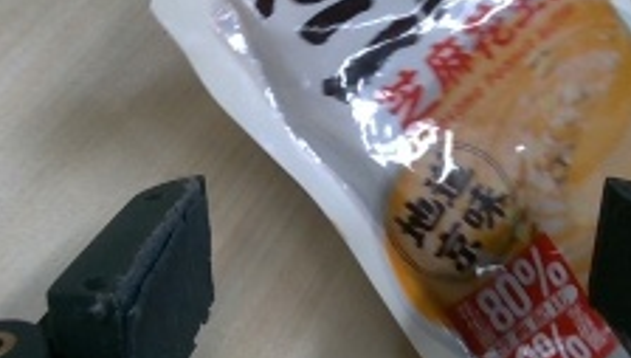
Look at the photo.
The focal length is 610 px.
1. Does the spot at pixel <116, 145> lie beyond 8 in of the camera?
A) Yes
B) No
B
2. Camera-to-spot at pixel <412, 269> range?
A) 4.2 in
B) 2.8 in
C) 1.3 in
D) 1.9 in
A
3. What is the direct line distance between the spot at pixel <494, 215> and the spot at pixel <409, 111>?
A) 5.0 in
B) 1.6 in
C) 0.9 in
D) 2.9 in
C
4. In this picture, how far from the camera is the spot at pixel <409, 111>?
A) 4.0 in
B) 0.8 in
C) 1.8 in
A
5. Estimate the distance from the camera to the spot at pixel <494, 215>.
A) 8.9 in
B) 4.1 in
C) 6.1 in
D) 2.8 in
B
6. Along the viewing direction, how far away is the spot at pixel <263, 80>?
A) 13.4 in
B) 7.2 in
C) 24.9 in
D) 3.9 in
D
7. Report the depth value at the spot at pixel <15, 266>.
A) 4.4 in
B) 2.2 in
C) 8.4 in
A
